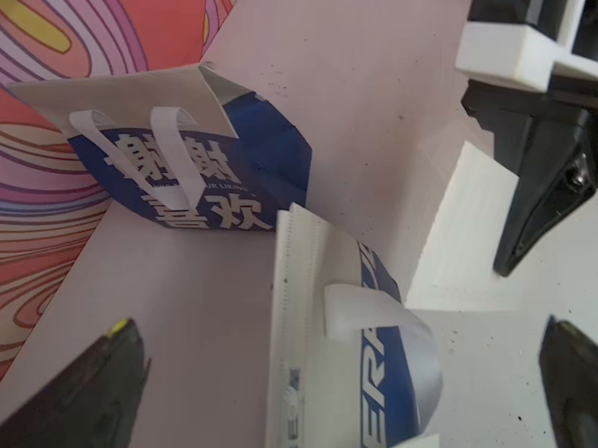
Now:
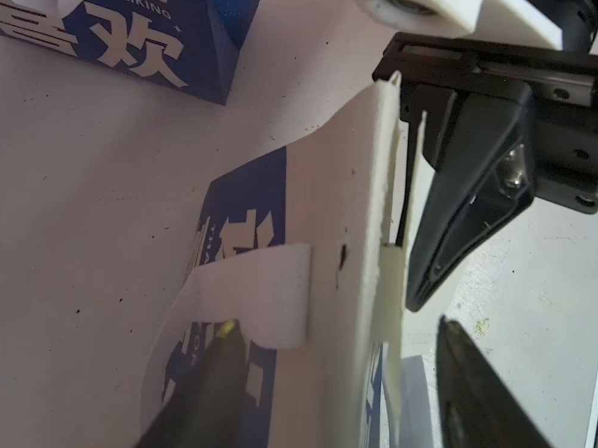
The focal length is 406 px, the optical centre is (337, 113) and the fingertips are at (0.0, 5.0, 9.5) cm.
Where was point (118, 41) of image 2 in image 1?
[227, 212]
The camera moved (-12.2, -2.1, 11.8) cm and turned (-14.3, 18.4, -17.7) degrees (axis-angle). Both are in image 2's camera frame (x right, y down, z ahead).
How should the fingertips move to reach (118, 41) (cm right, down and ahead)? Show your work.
Match in image 1: (227, 212)
Lens distortion: small
Without the rotation = (227, 212) rotated by (14.3, -18.4, 17.7) degrees = (60, 52)
Disparity in x = 60 - 118 = -58 px
Pixels from centre = 60 - 337 = -277 px
Depth = (focal length * move right - pixels from centre * move ahead) / disparity = (406 * (-12.2) - (-277) * 11.8) / (-58) = (-4953.2 - (-3268.6)) / (-58) = -1684.6 / (-58) = 29.0 cm
Right of the camera ~ -15.7 cm
Down from the camera ~ -4.9 cm
From the fingertips = (right, down, depth) - fingertips = (-15.7, -4.9, 29.0) - (0.0, 5.0, 9.5) = (-15.7, -9.9, 19.5) cm
Between the fingers? no
